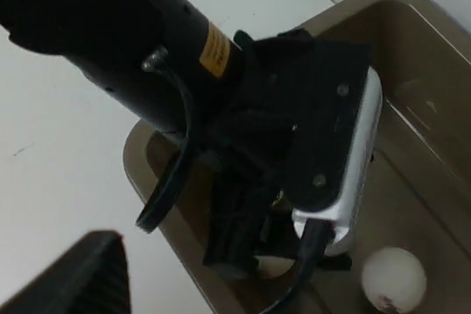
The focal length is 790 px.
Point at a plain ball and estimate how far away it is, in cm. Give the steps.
Pixel: (393, 276)
Edge pixels: (362, 281), (425, 281)
Apparent size = 425 - 362 = 63 px
Real size ≈ 4.0 cm
Distance = focal length · real size / apparent size = 790 · 4.0 / 63 = 50.2 cm
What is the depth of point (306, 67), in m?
0.36
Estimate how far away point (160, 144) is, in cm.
49.2
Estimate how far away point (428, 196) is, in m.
0.56
